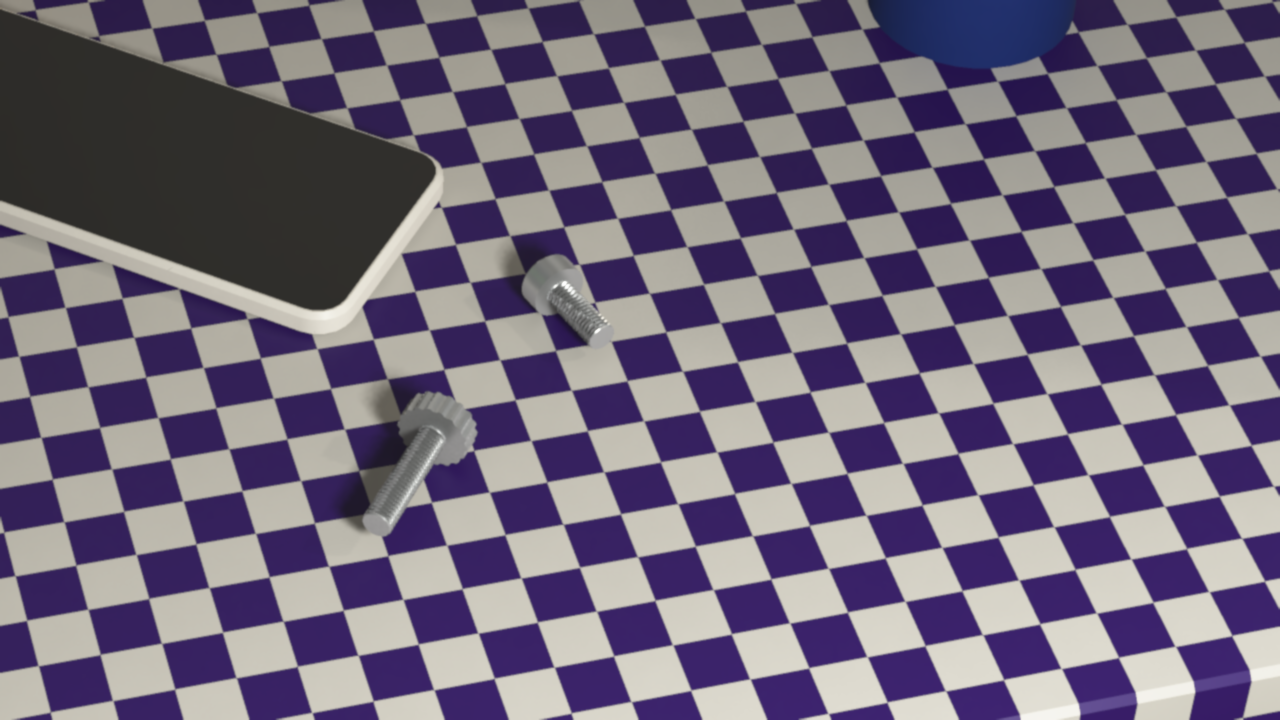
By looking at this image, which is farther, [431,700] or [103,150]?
[103,150]

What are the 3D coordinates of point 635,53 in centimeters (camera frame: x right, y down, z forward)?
(-0.1, -8.7, 119.5)

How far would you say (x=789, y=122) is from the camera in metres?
1.178

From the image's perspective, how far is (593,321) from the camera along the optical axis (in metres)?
1.101

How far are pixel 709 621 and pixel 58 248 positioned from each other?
212mm

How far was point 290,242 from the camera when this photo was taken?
3.675ft

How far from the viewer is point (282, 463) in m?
1.074

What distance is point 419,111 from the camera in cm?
117.3

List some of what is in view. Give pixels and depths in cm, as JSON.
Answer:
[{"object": "bolt", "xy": [428, 444], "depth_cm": 106.4}]

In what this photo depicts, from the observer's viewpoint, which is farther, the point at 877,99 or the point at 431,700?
the point at 877,99

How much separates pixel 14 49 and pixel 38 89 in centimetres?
1.8

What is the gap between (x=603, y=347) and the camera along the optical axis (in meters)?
1.110

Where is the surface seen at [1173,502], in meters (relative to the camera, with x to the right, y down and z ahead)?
(0.136, 0.036, 1.081)

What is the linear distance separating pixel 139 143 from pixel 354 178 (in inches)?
2.34

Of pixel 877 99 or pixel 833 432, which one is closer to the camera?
pixel 833 432

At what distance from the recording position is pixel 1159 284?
113.9cm

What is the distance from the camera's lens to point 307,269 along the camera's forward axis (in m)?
1.113

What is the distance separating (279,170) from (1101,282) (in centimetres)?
22.3
